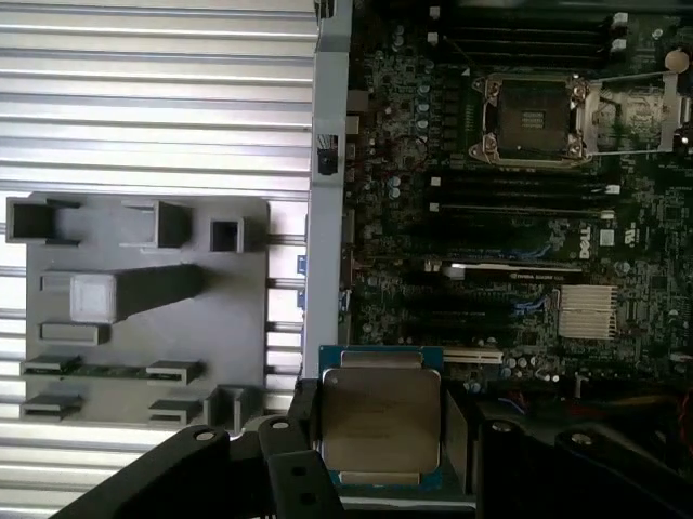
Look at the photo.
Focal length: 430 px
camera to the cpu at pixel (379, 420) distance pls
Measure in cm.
15.4 centimetres
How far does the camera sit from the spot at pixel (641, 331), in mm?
359 millimetres
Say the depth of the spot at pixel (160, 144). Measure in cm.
38.3 centimetres
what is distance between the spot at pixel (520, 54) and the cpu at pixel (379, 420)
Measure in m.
0.331 metres
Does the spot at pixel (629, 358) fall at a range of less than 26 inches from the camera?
yes
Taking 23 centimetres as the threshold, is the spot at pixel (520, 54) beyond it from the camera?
yes
